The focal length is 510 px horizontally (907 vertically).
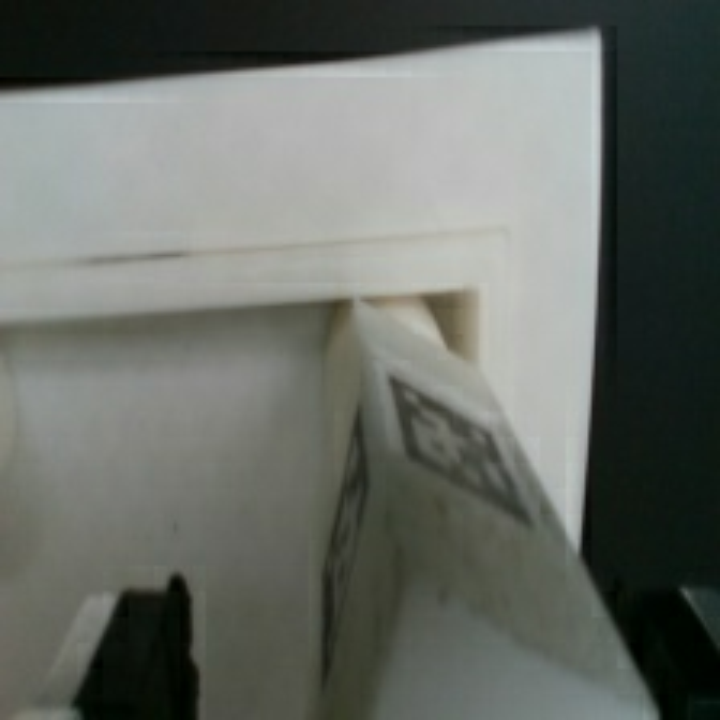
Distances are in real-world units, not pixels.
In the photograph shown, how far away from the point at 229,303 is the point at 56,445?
0.07 meters

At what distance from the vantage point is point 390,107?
10.3 centimetres

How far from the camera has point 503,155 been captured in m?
0.11

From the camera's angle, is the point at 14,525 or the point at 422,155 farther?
the point at 14,525

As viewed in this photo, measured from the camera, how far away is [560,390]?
0.379ft

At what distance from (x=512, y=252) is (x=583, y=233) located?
1.5cm

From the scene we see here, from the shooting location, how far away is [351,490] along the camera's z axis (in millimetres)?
78

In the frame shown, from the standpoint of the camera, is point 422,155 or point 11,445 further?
point 11,445

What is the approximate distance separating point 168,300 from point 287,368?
38mm

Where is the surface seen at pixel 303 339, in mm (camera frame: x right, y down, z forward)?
(-17, -2, 136)

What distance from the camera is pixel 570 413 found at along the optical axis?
11.7cm

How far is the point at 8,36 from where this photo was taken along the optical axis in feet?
0.40

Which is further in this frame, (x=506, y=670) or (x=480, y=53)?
(x=480, y=53)

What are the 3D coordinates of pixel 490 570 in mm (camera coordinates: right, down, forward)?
(15, 15, 61)

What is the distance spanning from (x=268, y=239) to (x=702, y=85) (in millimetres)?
116

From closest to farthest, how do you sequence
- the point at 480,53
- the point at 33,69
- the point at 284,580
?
the point at 480,53 → the point at 33,69 → the point at 284,580

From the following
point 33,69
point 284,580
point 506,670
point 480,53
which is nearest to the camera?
point 506,670

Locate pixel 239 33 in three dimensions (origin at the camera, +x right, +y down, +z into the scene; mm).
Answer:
(-31, -44, 125)

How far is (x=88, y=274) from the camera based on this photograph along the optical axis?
106 millimetres

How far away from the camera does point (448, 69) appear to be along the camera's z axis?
10.3 centimetres

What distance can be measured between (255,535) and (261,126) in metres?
0.07

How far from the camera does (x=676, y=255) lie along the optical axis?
141 mm

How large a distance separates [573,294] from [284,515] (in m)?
0.08
